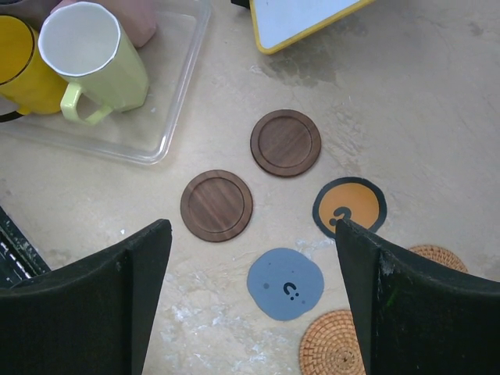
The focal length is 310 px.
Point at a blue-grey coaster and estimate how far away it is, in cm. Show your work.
Position in the image: (285, 283)
Opposite edges: (260, 258), (310, 308)
Size in pixels = √((310 - 260)² + (308 - 258)²) = 71 px
True size ≈ 8.4 cm
Depth = focal length × true size / size in pixels = 310 × 8.4 / 71 = 36.7 cm
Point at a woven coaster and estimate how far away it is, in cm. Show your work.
Position in the image: (441, 255)
Opposite edges: (418, 246), (465, 265)
Size in pixels = √((465 - 418)² + (265 - 246)²) = 51 px
True size ≈ 6.0 cm
Depth = focal length × true size / size in pixels = 310 × 6.0 / 51 = 36.5 cm
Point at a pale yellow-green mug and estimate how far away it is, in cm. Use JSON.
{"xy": [83, 43], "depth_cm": 34.0}
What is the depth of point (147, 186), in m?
0.393
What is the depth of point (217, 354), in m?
0.358
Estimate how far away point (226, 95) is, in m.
0.411
